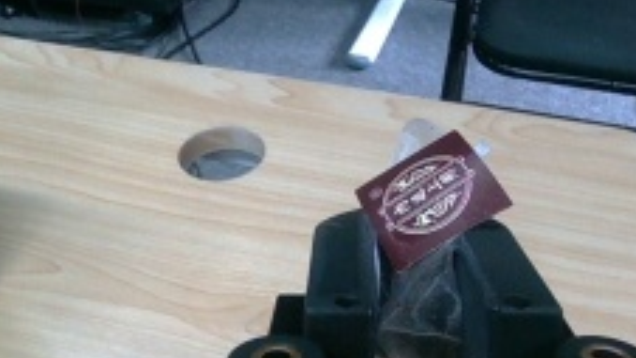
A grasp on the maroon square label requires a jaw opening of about 2.0 cm.
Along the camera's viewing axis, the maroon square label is 9.7 cm out.
